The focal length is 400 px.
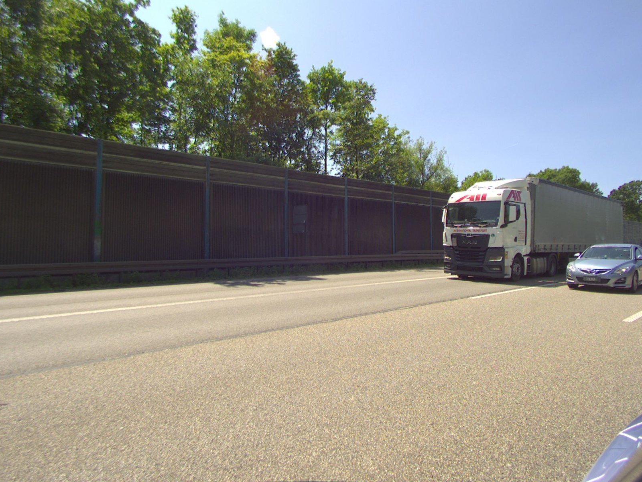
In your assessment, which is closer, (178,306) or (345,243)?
(178,306)

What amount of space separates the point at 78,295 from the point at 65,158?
5.18 m

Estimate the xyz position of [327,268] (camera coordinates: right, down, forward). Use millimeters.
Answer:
(317, 1308, 19421)

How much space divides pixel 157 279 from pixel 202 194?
3986 mm

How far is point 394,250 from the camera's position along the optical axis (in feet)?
78.5

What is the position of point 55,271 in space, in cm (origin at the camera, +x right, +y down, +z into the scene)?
(-770, 85, 1139)

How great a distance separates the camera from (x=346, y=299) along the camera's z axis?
995 centimetres

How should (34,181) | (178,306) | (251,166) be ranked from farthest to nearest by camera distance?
(251,166), (34,181), (178,306)

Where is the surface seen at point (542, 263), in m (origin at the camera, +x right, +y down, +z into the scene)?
(9.15, 0.89, 16.69)

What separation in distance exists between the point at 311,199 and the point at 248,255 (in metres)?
4.44

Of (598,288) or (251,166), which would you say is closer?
(598,288)

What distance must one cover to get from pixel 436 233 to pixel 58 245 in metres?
21.4

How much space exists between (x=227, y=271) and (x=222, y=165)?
4.27 m

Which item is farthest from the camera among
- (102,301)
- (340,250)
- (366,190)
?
(366,190)

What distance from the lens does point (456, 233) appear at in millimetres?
15808

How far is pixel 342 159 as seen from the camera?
28.2 m

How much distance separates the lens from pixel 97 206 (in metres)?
13.4

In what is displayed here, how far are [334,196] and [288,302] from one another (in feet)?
39.3

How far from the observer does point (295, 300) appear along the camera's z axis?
384 inches

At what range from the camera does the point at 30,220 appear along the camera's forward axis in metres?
12.1

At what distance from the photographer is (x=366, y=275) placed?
16.7 metres

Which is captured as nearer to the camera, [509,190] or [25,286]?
[25,286]

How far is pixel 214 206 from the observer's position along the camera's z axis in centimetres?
1628
